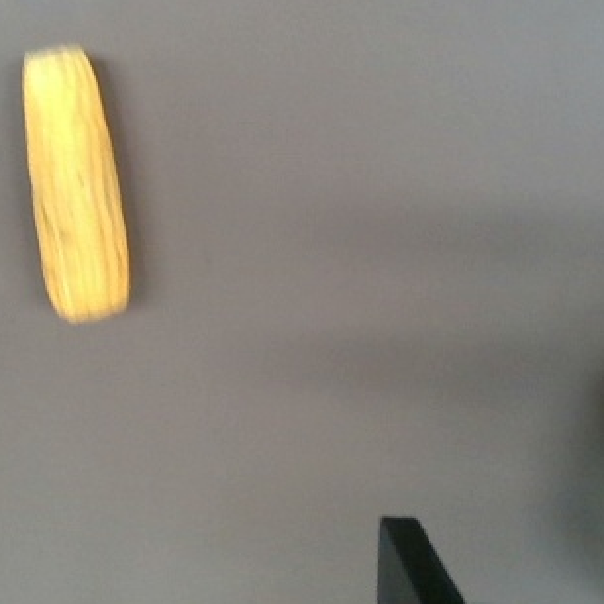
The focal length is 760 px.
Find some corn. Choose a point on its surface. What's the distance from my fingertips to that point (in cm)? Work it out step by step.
Where the fingertips would meet: at (162, 534), depth ~ 16.4 cm
Corn: at (79, 216), depth ~ 43.0 cm
Forward = object depth - fingertip depth = 43.0 - 16.4 = 26.6 cm
Right of the fingertips ~ -6.5 cm
Down from the fingertips ~ -8.3 cm
Distance = sqrt(forward**2 + right**2 + down**2) = sqrt(26.6**2 + (-6.5)**2 + (-8.3)**2) = 28.6 cm
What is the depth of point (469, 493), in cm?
52.4
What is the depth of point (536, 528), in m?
0.532
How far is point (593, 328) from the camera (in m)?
0.492
